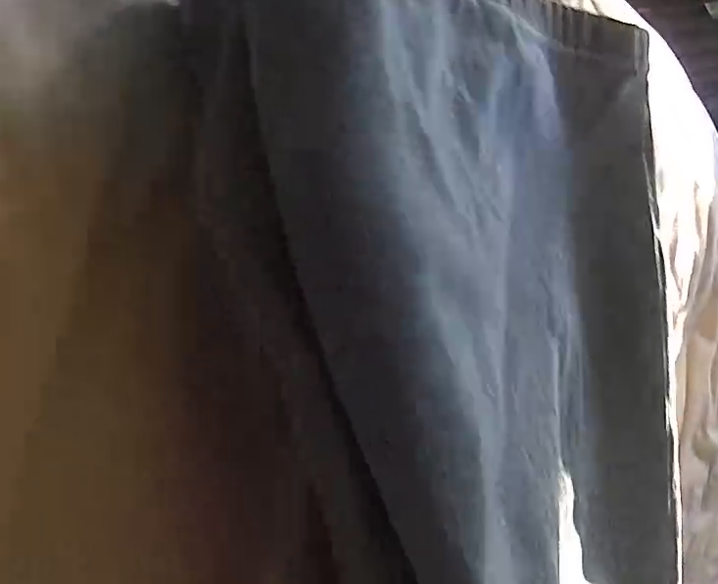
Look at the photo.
Measure the spot at pixel [30, 473] to the spot at pixel [398, 454], straight line. I need it in m. Leave out the unit. -> 0.06
Quick one: depth of the spot at pixel [649, 439], in m? Leave out the unit. -> 0.24
Checking: how far is the spot at pixel [360, 414] from the spot at pixel [588, 261], in m? Leave out the unit. -> 0.15
Which one is more distant from the lens: the spot at pixel [360, 414] or the spot at pixel [588, 261]? -> spot at pixel [588, 261]
please estimate depth for the spot at pixel [398, 454]
I need it in m. Leave out the unit. -> 0.09
The spot at pixel [29, 432] — depth, in m? Leave out the unit. -> 0.09
Looking at this photo, what's the depth of the spot at pixel [30, 473], in m? Leave out the unit. -> 0.09
Range to the spot at pixel [448, 395], in m? Leave out the unit. -> 0.09
